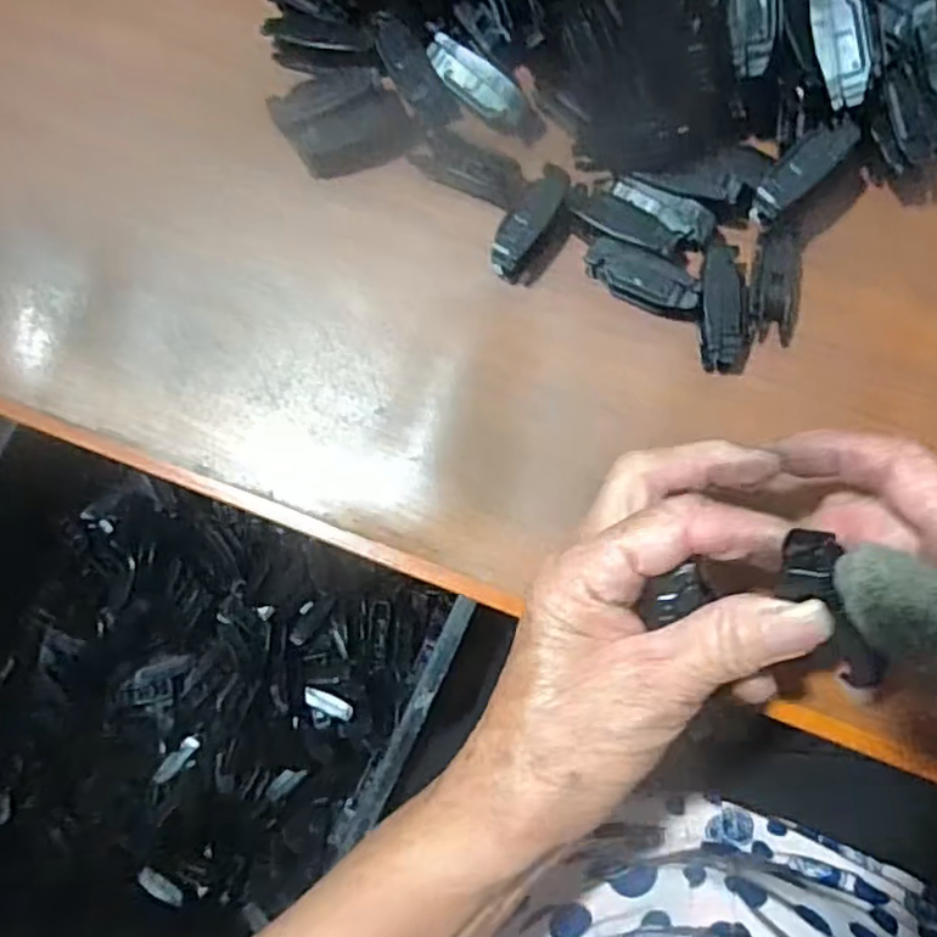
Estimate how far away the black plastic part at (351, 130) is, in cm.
33.6
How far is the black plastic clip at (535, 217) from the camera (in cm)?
32.2
